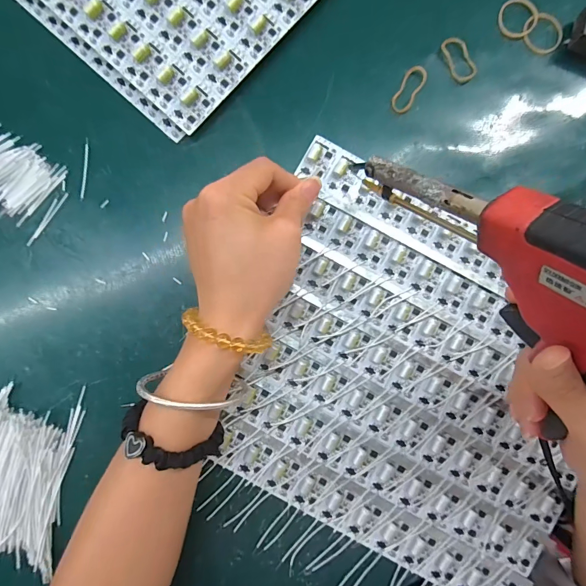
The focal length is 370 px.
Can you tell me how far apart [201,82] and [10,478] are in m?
0.31

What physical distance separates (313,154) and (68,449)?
27.6 cm

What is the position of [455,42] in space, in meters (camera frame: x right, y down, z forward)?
(0.123, -0.189, 0.271)

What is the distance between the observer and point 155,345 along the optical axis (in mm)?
275

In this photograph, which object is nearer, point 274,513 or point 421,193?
point 421,193

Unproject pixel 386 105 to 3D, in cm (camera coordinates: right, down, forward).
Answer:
(7.2, -14.3, 27.6)

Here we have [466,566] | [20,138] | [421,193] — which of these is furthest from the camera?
[20,138]

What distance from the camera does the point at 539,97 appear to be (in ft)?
0.89

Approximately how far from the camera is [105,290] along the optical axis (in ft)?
0.90

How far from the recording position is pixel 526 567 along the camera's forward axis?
255mm

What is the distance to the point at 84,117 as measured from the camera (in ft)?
0.92

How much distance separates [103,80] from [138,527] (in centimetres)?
30.3

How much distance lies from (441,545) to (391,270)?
0.660 ft

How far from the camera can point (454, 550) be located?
25.4cm

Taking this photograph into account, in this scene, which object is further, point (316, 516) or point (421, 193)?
point (316, 516)

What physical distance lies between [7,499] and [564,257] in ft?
1.19

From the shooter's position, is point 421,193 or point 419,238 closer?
point 421,193

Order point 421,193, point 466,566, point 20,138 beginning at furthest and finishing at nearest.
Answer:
point 20,138
point 466,566
point 421,193

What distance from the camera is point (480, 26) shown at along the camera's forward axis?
276mm

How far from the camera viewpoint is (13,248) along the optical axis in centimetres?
27.9

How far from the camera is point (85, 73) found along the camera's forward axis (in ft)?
0.94

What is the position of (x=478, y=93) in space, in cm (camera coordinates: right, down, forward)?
(14.3, -15.3, 27.4)

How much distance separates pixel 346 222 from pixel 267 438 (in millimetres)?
167
